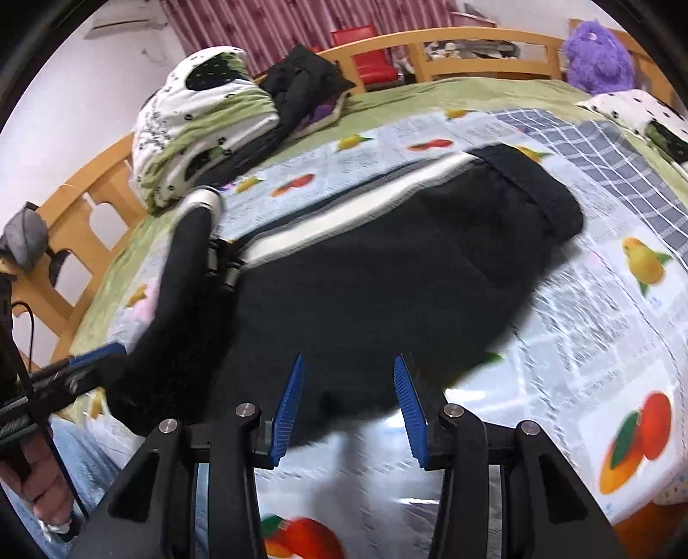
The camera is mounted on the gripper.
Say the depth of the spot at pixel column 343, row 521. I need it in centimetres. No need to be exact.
12 centimetres or so.

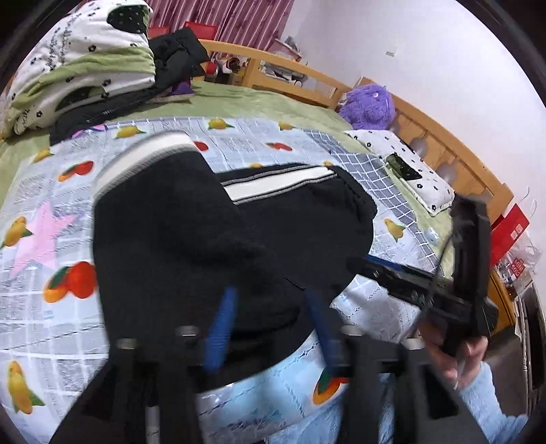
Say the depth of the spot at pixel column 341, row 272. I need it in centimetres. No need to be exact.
29 centimetres or so.

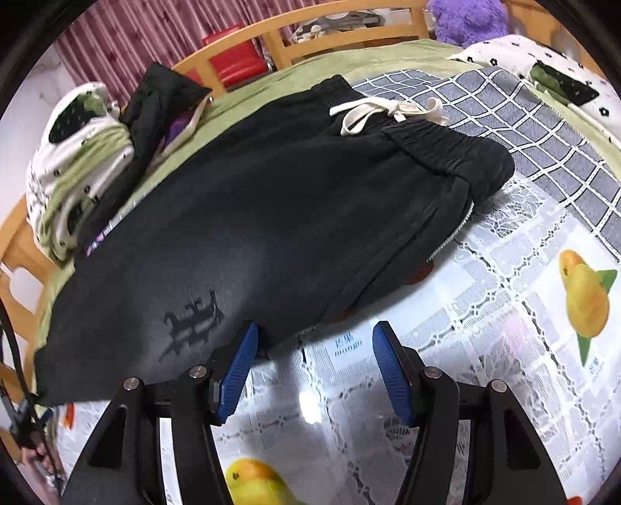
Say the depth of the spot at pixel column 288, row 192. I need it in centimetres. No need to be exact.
19 centimetres or so.

